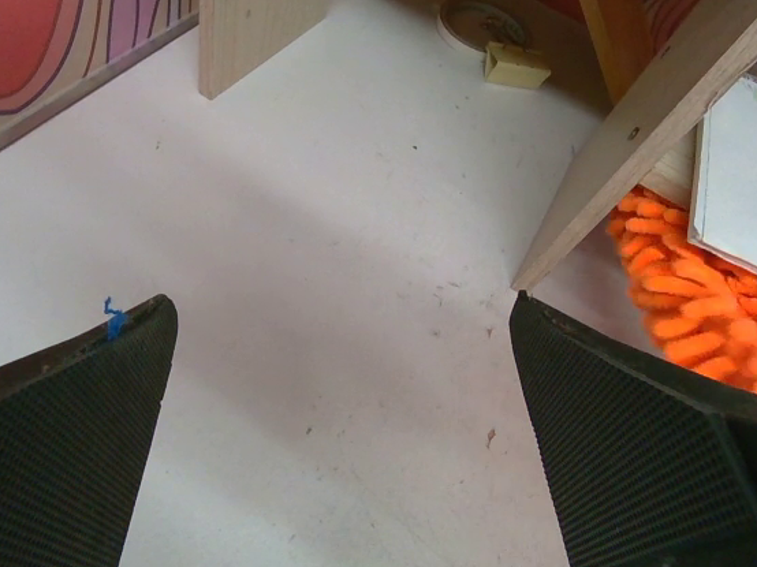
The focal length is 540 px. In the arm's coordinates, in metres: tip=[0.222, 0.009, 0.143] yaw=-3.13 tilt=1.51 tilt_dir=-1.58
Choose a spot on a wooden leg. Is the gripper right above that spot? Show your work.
Wooden leg: at (738, 21)
Spot straight below the gripper: (280, 443)
Offset right in the picture ≈ 0.149 m
Offset up in the picture ≈ 0.120 m
Picture right, in the arm's axes = (cos(yaw), sin(yaw)) = (cos(-3.13), sin(-3.13)) = (-1.000, -0.012)
Picture up, in the arm's axes = (-sin(yaw), cos(yaw)) = (0.012, -1.000)
Move = offset right × picture right + offset up × picture up = 0.149 × (-1.000, -0.012) + 0.120 × (0.012, -1.000) = (-0.148, -0.122) m
New position = tip + move = (0.222, 0.009) + (-0.148, -0.122) = (0.074, -0.113) m
Length of the move = √((-0.148)² + (-0.122)²) = 0.192 m
Lined up (within 0.02 m)? 0.192 ≥ 0.02, so no
